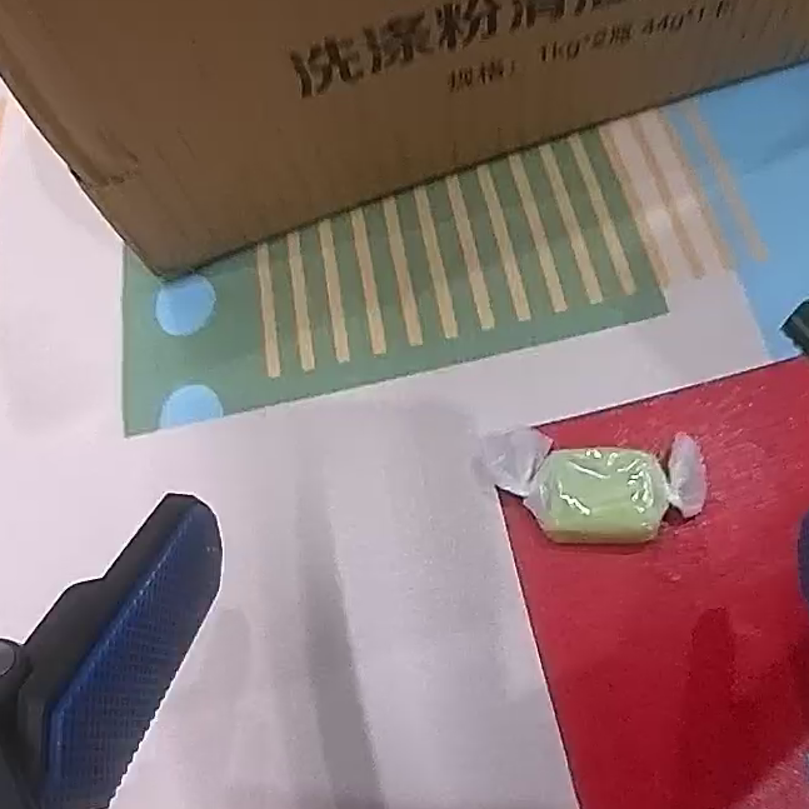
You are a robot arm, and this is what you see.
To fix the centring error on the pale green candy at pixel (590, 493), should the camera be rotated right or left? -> right
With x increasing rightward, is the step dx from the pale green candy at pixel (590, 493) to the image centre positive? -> no
